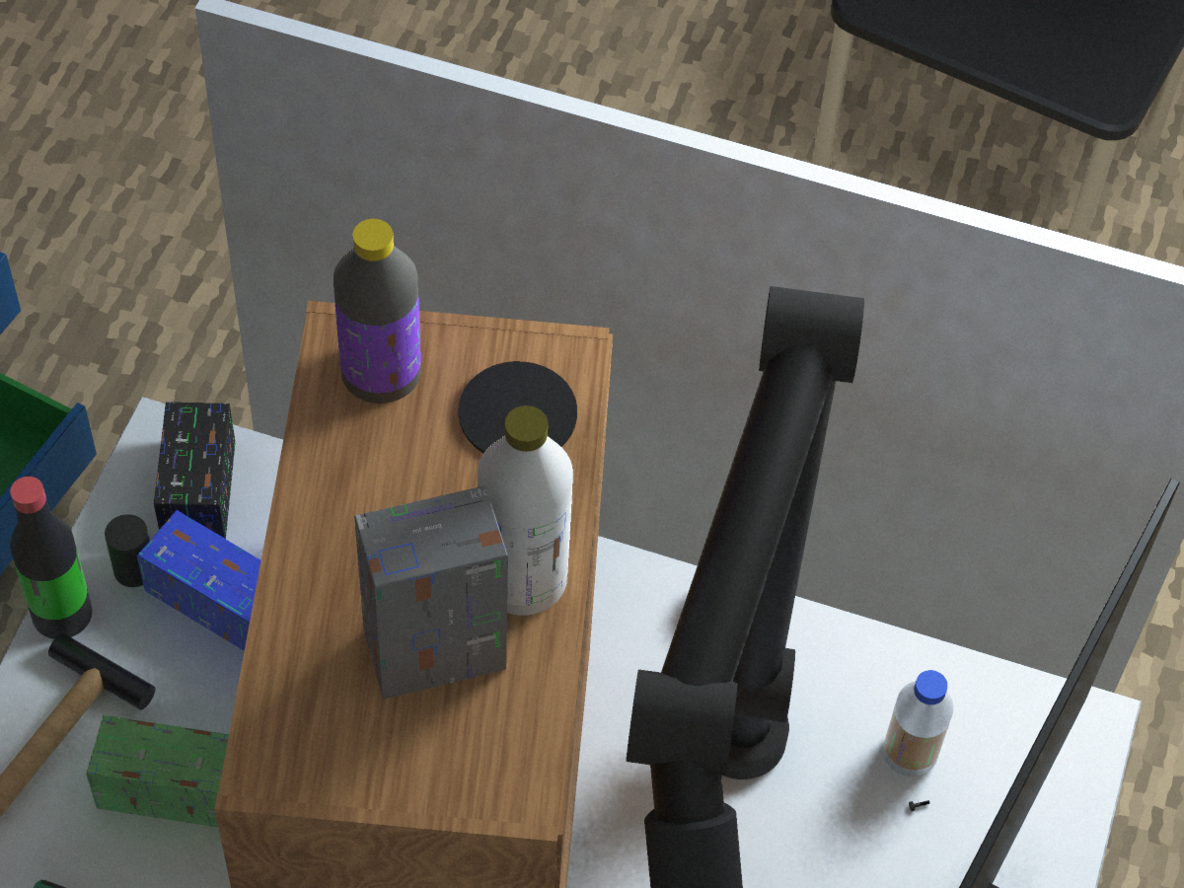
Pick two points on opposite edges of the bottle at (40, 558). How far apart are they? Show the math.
True span ≈ 6.0 cm
Edges: (14, 565), (76, 549)
Span in the image = √((76 − 14)² + (565 − 549)²) = 64 px
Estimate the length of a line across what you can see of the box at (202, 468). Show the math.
True span ≈ 7.5 cm
Edges: (158, 464), (232, 471)
Span in the image = √((232 − 158)² + (471 − 464)²) = 74 px
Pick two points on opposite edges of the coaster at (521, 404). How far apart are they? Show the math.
True span ≈ 9.3 cm
Edges: (459, 409), (575, 401)
Span in the image = √((575 − 459)² + (409 − 401)²) = 116 px
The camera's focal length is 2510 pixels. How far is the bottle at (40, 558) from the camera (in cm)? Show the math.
Depth = focal length × true span ÷ span in the image = 2510 × 6.0 ÷ 64 = 235.3 cm
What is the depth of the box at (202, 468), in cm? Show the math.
Depth = focal length × true span ÷ span in the image = 2510 × 7.5 ÷ 74 = 254.4 cm
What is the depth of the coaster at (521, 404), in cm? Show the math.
Depth = focal length × true span ÷ span in the image = 2510 × 9.3 ÷ 116 = 201.2 cm
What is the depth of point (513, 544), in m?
1.82
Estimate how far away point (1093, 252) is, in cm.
237.9
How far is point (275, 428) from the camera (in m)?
3.12
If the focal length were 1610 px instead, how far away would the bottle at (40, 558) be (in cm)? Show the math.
Depth = focal length × true span ÷ span in the image = 1610 × 6.0 ÷ 64 = 150.9 cm
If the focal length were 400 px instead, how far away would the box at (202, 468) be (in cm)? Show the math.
Depth = focal length × true span ÷ span in the image = 400 × 7.5 ÷ 74 = 40.5 cm
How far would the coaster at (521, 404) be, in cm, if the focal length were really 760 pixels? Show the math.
Depth = focal length × true span ÷ span in the image = 760 × 9.3 ÷ 116 = 60.9 cm
